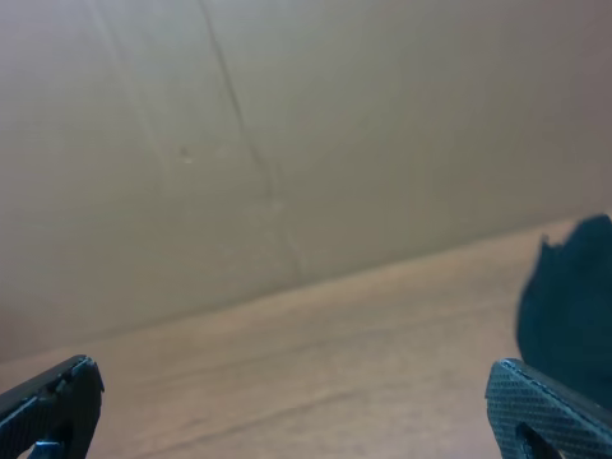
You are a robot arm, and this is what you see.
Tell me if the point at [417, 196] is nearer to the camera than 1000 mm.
Yes.
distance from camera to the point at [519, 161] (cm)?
59.8 cm.
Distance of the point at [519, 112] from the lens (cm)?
57.6 cm.
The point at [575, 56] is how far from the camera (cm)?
54.8 cm.
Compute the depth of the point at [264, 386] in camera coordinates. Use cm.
46.3 cm.
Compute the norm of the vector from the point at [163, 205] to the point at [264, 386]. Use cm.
32.9 cm.
